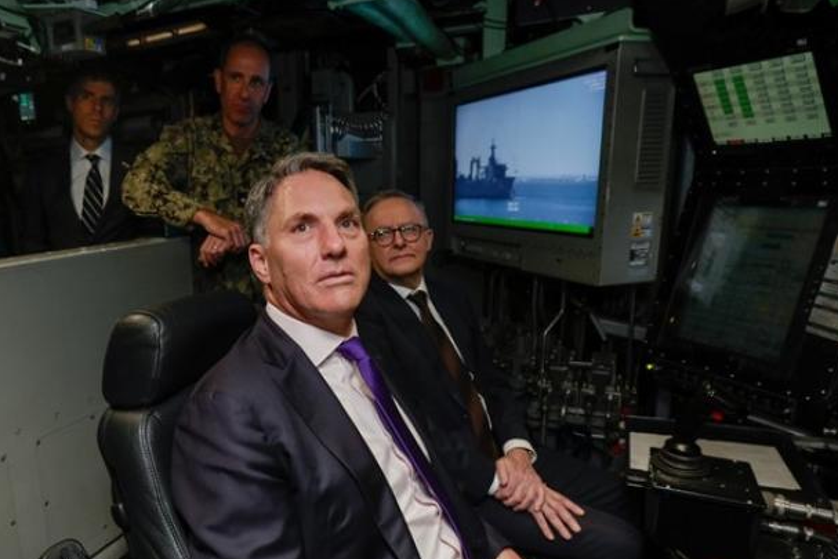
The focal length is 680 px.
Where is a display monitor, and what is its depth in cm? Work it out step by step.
Pixel: (565, 163)
Edges: (526, 268), (606, 47)
Apparent span = √((606 − 526)² + (268 − 47)²) = 235 px
True span ≈ 61.3 cm
Distance from the camera = focal length × true span / apparent span = 680 × 61.3 / 235 = 177.4 cm
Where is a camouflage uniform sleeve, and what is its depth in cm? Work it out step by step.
Pixel: (160, 180)
Edges: (158, 216), (169, 126)
Apparent span = √((169 − 158)² + (216 − 126)²) = 91 px
True span ≈ 21.0 cm
Distance from the camera = focal length × true span / apparent span = 680 × 21.0 / 91 = 156.9 cm
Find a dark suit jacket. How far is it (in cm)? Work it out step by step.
Pixel: (442, 384)
Edges: (376, 276), (494, 472)
Apparent span = √((494 − 376)² + (472 − 276)²) = 229 px
True span ≈ 48.8 cm
Distance from the camera = focal length × true span / apparent span = 680 × 48.8 / 229 = 144.9 cm
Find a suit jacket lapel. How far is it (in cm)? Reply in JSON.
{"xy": [343, 445], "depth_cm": 98.7}
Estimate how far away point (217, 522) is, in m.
0.908
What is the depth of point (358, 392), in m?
1.096
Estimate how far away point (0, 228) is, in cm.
155.9
